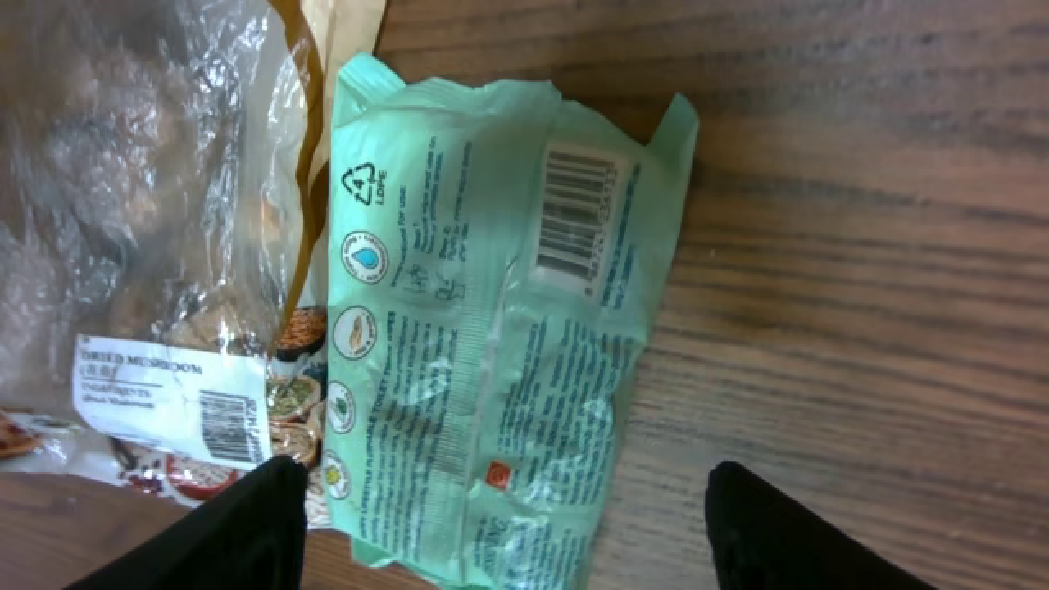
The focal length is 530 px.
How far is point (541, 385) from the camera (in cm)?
11.4
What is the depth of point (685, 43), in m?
0.106
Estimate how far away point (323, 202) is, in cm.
12.7
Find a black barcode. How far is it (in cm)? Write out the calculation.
Position in the image: (227, 410)
Opposite edges: (202, 428), (256, 425)
Size in the image = √((256 - 202)² + (428 - 425)²) = 54 px
True size ≈ 1.5 cm
Depth = focal length · true size / size in the image = 530 · 1.5 / 54 = 14.7 cm
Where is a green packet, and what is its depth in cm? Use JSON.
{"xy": [504, 226], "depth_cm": 10.8}
